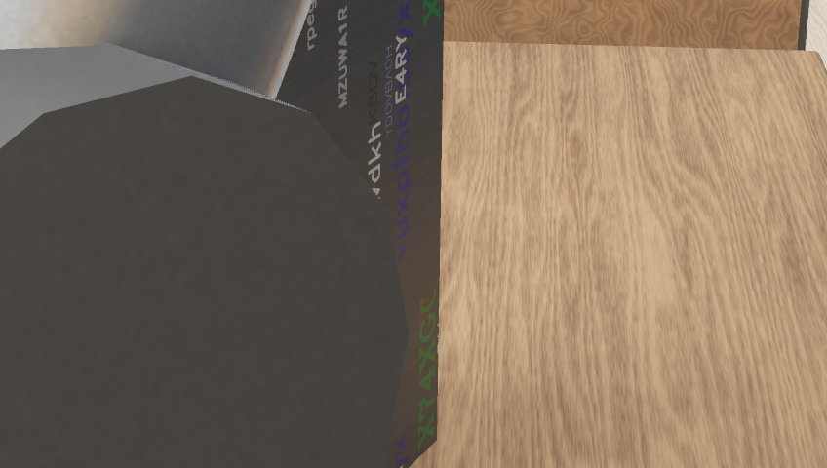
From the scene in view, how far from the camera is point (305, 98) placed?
1.562 feet

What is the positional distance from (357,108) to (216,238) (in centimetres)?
24.8

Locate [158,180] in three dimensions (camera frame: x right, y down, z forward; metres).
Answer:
(-0.031, -0.007, 0.247)

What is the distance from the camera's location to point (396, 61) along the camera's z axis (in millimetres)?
517

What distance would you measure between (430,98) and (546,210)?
8.65 inches

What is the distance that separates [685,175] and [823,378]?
17.3cm

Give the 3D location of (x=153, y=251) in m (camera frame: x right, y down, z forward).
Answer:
(-0.032, 0.002, 0.250)

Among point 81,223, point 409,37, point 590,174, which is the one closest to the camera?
point 81,223

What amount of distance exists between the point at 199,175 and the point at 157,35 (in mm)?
22

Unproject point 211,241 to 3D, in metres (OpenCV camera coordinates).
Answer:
(-0.026, 0.001, 0.256)

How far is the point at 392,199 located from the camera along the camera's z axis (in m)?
0.530

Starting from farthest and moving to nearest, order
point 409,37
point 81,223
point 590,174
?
point 590,174 > point 409,37 > point 81,223

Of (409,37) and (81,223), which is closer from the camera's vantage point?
(81,223)

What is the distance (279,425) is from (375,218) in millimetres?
31

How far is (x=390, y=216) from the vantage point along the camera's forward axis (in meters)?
0.531

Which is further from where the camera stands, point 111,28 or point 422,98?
point 422,98

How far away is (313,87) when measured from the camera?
479 millimetres

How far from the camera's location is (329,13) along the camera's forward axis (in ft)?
1.570

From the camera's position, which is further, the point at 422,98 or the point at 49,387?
the point at 422,98

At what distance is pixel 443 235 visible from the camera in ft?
2.394

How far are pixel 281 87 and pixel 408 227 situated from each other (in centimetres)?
8.9

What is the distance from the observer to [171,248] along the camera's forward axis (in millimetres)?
251

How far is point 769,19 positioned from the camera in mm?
1074
